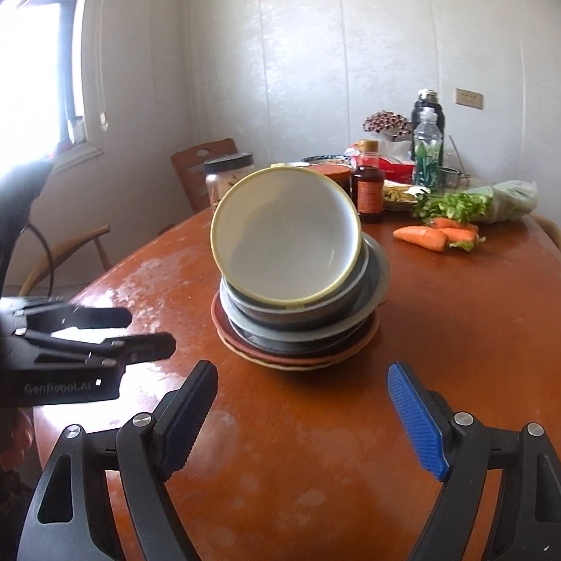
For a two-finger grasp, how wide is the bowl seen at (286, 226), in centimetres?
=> 11.4 centimetres.
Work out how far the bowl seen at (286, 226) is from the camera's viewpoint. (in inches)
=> 8.4 inches.
